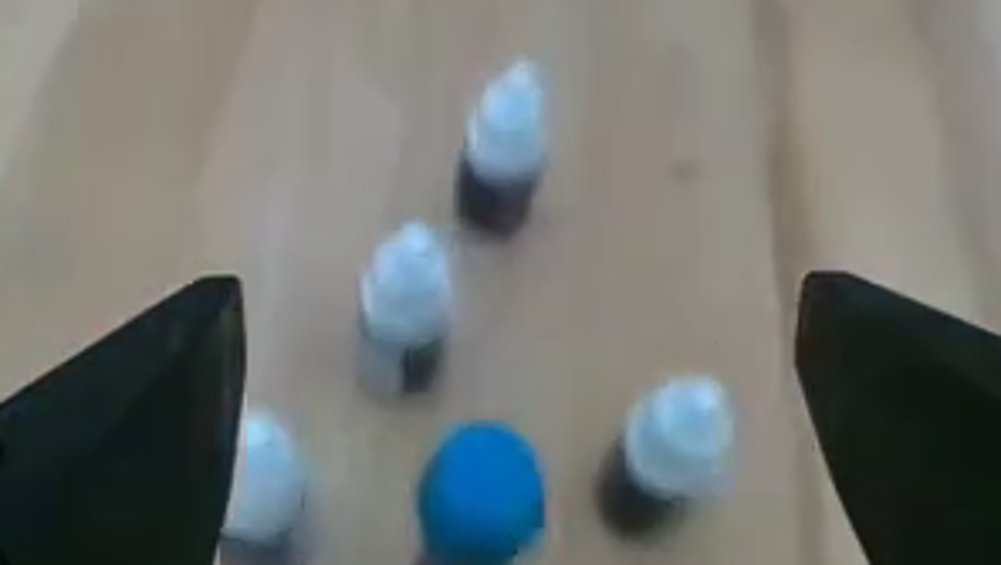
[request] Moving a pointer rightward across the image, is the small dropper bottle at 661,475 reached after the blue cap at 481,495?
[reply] yes
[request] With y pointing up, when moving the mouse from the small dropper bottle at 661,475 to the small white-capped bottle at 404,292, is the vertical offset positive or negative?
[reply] positive
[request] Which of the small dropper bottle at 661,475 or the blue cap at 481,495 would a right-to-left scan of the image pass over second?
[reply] the blue cap
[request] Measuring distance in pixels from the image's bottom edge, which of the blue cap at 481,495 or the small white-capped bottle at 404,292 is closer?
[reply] the blue cap
